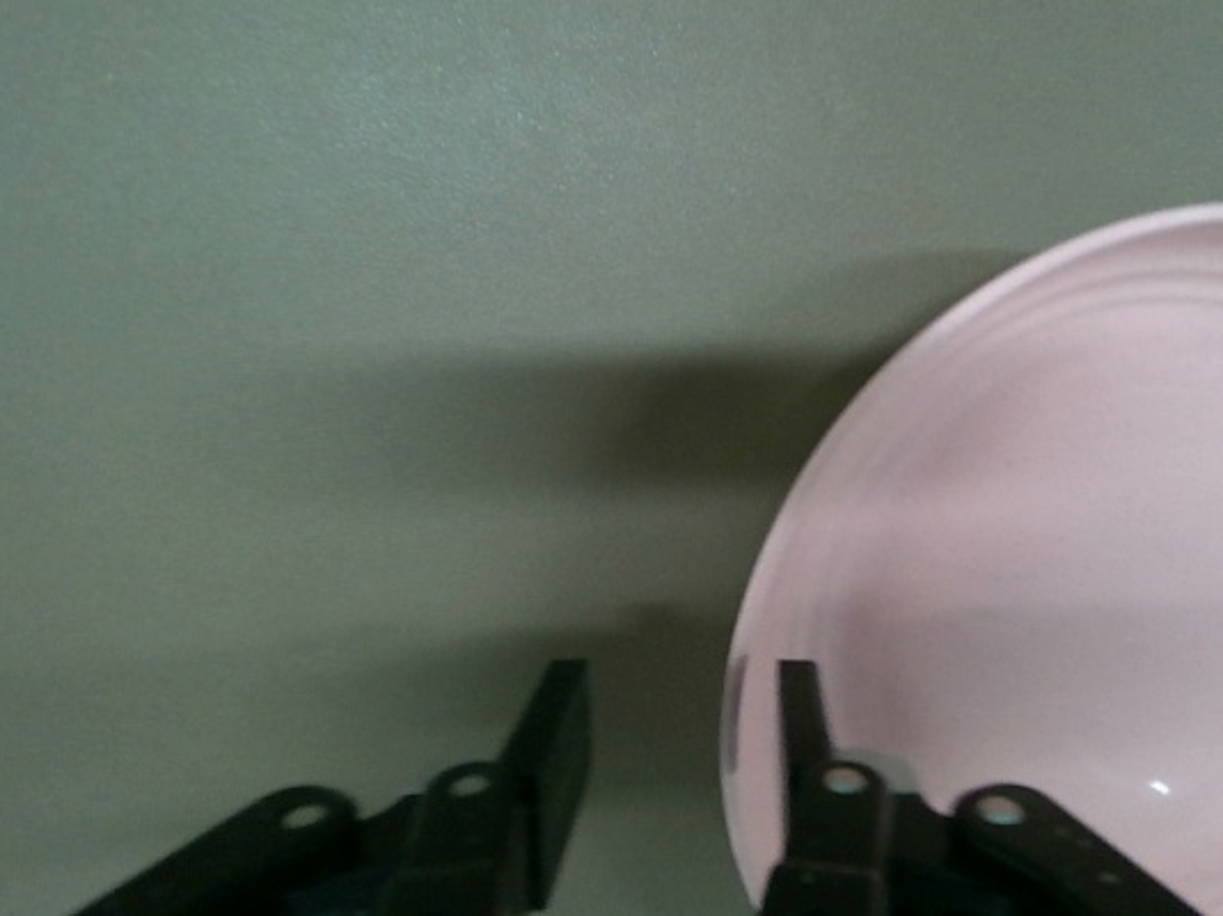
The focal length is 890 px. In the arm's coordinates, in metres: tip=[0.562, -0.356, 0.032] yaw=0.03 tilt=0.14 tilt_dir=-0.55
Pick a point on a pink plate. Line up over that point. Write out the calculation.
Pink plate: pixel (1141, 573)
Where the gripper would land: (669, 621)
Gap right in the picture: about 0.112 m
Gap up in the picture: about 0.006 m
Picture right, in the arm's axes = (cos(yaw), sin(yaw)) = (cos(0.03), sin(0.03)) = (1.000, 0.030)
Picture up, in the arm's axes = (-sin(yaw), cos(yaw)) = (-0.030, 1.000)
Move = gap right * picture right + gap up * picture up = 0.112 * (1.000, 0.030) + 0.006 * (-0.030, 1.000) = (0.112, 0.009) m
Goal = tip + move = (0.562, -0.356) + (0.112, 0.009) = (0.674, -0.347) m
Distance to move = sqrt(0.112^2 + 0.009^2) = 0.112 m
Already lined up (within 0.02 m)? 0.112 >= 0.02, so no
